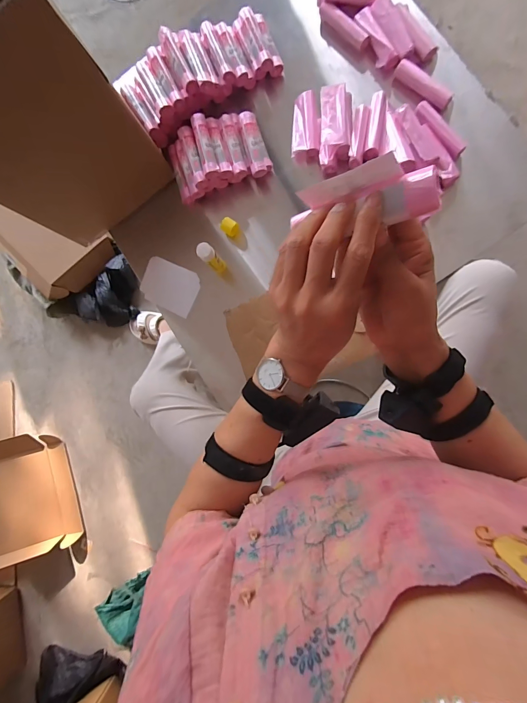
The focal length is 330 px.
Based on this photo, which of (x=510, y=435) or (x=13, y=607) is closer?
(x=510, y=435)

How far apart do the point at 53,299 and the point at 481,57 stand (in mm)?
1886

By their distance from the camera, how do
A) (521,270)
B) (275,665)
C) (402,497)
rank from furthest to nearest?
(521,270)
(402,497)
(275,665)

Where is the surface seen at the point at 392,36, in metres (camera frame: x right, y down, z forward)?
(0.263, -0.643, 0.668)

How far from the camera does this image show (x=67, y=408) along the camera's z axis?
4.322 feet

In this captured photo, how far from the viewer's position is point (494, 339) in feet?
4.036

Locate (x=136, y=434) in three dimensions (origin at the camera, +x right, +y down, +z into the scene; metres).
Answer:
(-0.486, 0.318, 1.249)

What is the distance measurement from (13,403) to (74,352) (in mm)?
324

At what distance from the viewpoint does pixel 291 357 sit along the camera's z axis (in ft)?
1.061

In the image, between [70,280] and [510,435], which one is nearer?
[510,435]

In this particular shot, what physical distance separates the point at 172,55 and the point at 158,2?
1.165m

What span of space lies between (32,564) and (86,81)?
5.304 feet

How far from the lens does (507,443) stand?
34.0 cm

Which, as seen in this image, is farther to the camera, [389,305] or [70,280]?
[70,280]

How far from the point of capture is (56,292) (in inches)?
47.86

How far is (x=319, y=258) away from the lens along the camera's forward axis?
24.9 centimetres

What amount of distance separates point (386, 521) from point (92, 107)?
674 millimetres

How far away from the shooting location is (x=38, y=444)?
4.263ft

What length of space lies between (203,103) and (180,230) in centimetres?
27.1

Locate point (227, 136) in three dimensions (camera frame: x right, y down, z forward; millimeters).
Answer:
(-75, -448, 683)

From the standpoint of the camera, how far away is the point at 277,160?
82.3cm

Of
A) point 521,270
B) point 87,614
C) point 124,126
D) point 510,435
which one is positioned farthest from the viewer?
point 87,614

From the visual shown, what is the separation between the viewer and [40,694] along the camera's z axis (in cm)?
123.1
